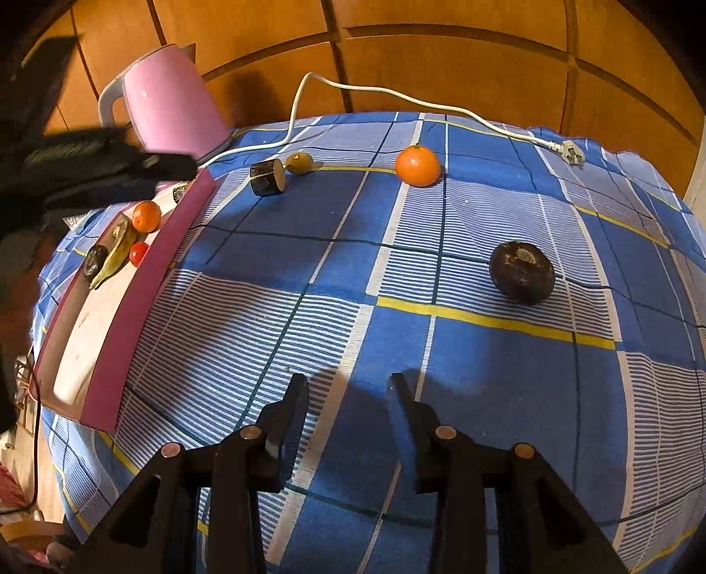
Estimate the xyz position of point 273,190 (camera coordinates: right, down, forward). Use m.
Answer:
(-0.070, -0.112, 0.233)

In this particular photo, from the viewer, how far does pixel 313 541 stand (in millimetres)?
84

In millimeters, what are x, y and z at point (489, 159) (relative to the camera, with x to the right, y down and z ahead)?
(155, -163, 235)

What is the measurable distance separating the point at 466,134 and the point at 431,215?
0.190 meters

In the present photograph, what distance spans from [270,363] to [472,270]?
134 mm

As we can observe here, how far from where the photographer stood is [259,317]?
0.160 m

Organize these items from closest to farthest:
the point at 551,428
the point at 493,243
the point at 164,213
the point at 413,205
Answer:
the point at 551,428
the point at 493,243
the point at 413,205
the point at 164,213

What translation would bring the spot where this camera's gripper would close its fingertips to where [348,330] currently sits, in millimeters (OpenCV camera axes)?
(-1, -24, 17)

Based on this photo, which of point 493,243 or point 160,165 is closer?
point 160,165

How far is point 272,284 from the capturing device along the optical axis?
0.175m

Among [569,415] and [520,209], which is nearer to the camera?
[569,415]

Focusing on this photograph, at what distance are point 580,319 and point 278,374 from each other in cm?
18.5

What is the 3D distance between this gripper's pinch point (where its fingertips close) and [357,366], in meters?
0.009

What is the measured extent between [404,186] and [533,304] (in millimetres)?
150

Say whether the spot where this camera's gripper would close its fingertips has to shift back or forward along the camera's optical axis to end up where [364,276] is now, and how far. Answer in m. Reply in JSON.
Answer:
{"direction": "forward", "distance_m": 0.039}

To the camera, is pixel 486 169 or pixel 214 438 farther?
pixel 486 169

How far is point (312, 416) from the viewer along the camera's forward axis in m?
0.121

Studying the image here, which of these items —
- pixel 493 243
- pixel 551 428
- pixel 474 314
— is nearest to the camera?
pixel 551 428

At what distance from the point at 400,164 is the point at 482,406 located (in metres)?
0.200

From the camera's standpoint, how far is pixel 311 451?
110 mm

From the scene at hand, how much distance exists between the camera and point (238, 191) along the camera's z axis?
25.4 centimetres

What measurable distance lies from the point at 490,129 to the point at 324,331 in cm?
36.8

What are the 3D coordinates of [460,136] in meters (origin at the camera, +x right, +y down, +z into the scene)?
(0.143, -0.218, 0.271)

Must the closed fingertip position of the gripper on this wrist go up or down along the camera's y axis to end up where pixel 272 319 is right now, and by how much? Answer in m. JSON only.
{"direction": "up", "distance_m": 0.030}

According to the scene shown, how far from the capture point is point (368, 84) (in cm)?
33.8

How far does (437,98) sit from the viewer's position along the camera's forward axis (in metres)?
0.324

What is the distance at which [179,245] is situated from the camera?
21.8cm
